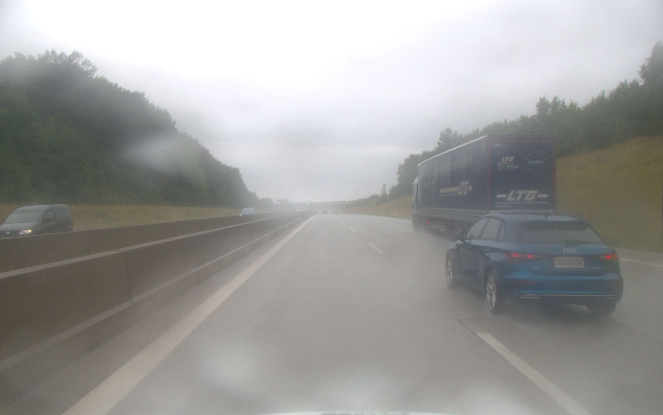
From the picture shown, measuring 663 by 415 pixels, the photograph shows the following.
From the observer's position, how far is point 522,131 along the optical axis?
19.4 metres

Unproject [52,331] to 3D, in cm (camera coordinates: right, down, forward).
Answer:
(-261, 112, 512)

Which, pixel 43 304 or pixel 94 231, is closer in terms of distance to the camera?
pixel 43 304

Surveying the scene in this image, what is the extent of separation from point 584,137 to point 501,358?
13631mm

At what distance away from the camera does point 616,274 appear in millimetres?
5940

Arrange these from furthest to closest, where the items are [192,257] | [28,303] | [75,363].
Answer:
[192,257] > [75,363] > [28,303]

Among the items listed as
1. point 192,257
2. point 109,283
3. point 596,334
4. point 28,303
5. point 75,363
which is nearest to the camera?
point 28,303

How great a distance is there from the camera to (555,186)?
19511mm

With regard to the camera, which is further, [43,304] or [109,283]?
[109,283]

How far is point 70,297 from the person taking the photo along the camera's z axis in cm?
544

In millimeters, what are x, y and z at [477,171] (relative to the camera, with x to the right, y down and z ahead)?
(4888, -1084, 19447)

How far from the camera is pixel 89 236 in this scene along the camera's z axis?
1306 cm

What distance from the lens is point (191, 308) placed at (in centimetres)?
826

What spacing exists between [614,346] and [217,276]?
317 inches

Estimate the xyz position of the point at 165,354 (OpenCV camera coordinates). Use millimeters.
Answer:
(-1779, 1492, 5805)

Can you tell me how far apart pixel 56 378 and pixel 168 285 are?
3.88m

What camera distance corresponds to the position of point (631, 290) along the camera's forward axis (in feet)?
19.6

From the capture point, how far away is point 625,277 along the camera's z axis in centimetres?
600

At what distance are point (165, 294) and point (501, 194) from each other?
13.7 metres

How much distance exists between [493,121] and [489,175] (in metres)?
1.79

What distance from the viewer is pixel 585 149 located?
1924 cm

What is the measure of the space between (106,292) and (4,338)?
210 cm

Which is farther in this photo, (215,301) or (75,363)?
(215,301)
